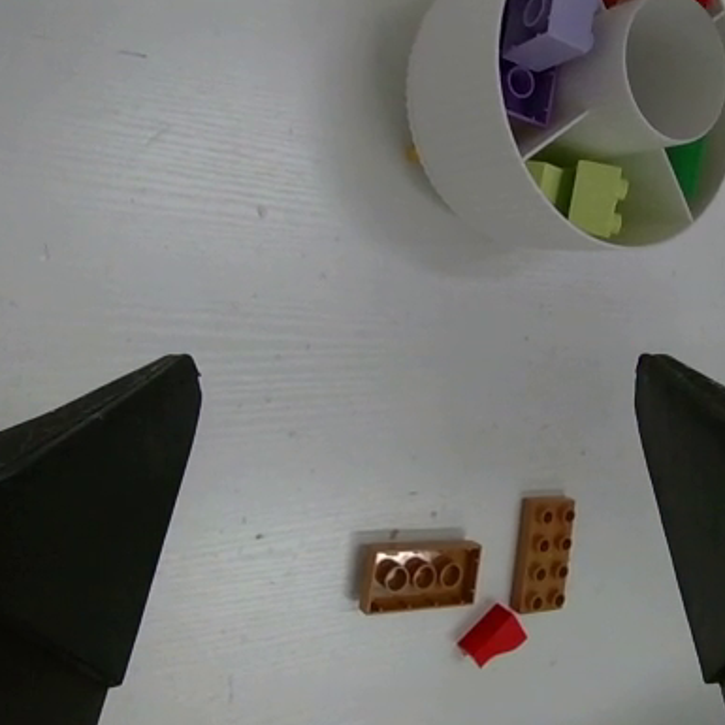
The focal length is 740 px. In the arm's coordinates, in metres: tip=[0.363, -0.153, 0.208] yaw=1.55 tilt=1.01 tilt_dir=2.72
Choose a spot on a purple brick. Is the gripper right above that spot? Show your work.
Purple brick: pixel (554, 2)
Where the gripper would land: (189, 334)
Gap right in the image ~ 0.103 m
Gap up in the image ~ 0.122 m
Image right, in the arm's axes = (cos(yaw), sin(yaw)) = (cos(1.55), sin(1.55)) = (0.021, 1.000)
Image up, in the arm's axes = (-sin(yaw), cos(yaw)) = (-1.000, 0.021)
Move = gap right * image right + gap up * image up = 0.103 * (0.021, 1.000) + 0.122 * (-1.000, 0.021) = (-0.120, 0.106) m
New position = tip + move = (0.363, -0.153) + (-0.120, 0.106) = (0.243, -0.047) m
Distance to move = sqrt((-0.120)**2 + 0.106**2) = 0.160 m
Lined up (within 0.02 m)? 0.160 >= 0.02, so no
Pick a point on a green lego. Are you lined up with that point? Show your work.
Green lego: pixel (599, 187)
Where the gripper would land: (189, 334)
Gap right in the image ~ 0.154 m
Gap up in the image ~ 0.062 m
Image right, in the arm's axes = (cos(yaw), sin(yaw)) = (cos(1.55), sin(1.55)) = (0.021, 1.000)
Image up, in the arm's axes = (-sin(yaw), cos(yaw)) = (-1.000, 0.021)
Move = gap right * image right + gap up * image up = 0.154 * (0.021, 1.000) + 0.062 * (-1.000, 0.021) = (-0.059, 0.155) m
New position = tip + move = (0.363, -0.153) + (-0.059, 0.155) = (0.304, 0.002) m
Distance to move = sqrt((-0.059)**2 + 0.155**2) = 0.166 m
Lined up (within 0.02 m)? 0.166 >= 0.02, so no
